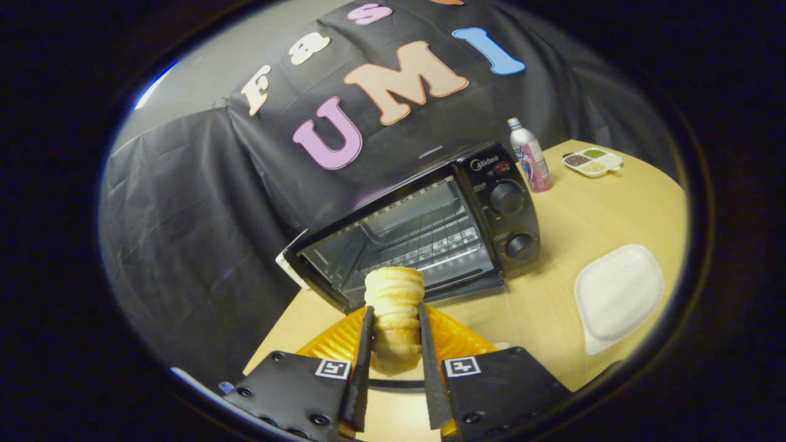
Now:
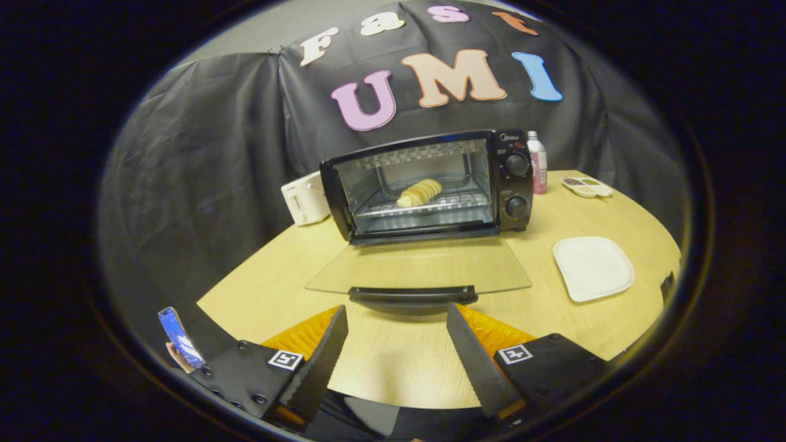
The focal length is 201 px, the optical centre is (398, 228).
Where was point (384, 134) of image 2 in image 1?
[360, 166]
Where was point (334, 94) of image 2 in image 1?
[295, 138]
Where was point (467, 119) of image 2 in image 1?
[439, 122]
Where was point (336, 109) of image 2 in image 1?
[304, 153]
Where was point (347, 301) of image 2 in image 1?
hidden
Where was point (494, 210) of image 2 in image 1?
[492, 256]
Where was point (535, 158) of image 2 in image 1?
[527, 151]
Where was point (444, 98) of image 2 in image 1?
[405, 107]
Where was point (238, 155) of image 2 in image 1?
[229, 226]
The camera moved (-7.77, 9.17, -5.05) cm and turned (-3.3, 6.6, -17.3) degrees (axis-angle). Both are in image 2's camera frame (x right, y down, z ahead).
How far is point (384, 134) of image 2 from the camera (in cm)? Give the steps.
Match in image 1: (360, 166)
Lens distortion: too large to triangulate
Estimated depth ≈ 75.2 cm
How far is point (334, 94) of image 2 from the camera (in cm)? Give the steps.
Match in image 1: (295, 138)
Lens distortion: too large to triangulate
Estimated depth ≈ 69.4 cm
